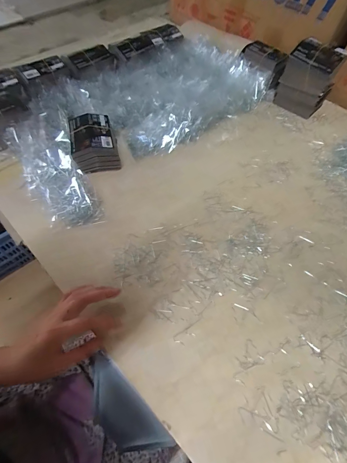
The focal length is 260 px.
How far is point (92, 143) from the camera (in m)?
0.47
